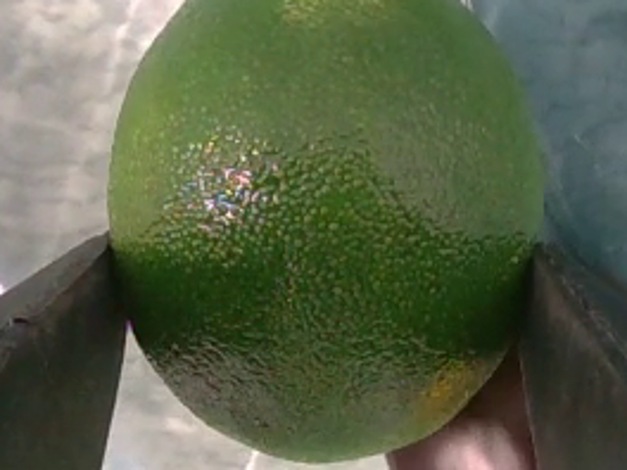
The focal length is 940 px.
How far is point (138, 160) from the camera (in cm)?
12.5
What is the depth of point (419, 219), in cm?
11.8
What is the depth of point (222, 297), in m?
0.12
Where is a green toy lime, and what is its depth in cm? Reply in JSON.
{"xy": [328, 219], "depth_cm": 11.6}
